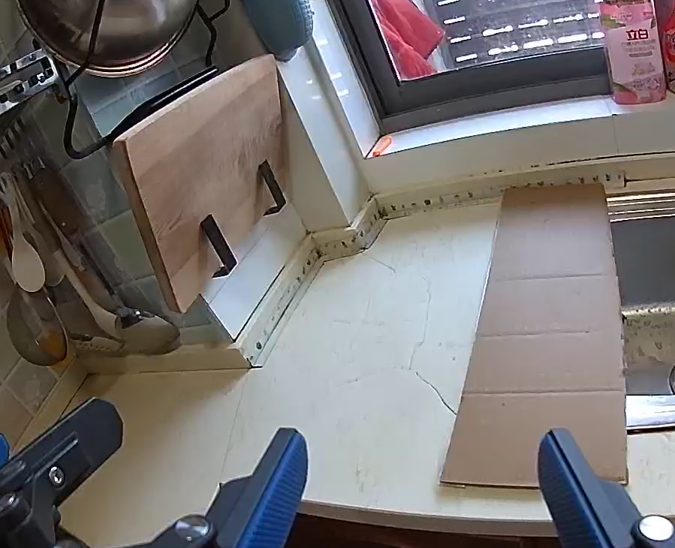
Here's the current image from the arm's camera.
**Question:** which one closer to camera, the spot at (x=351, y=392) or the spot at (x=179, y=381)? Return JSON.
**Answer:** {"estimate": "spot at (x=351, y=392)"}

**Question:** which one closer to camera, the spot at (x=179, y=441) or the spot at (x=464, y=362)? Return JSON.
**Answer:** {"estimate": "spot at (x=464, y=362)"}

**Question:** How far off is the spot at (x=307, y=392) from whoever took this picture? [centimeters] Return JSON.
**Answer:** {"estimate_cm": 55.0}

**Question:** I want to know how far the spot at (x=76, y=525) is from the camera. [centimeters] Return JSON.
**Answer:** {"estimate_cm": 53.4}

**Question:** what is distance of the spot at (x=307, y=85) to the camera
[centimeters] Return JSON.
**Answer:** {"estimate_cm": 69.6}

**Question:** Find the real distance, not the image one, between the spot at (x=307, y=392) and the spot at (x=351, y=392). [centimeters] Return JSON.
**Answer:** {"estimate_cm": 6.3}

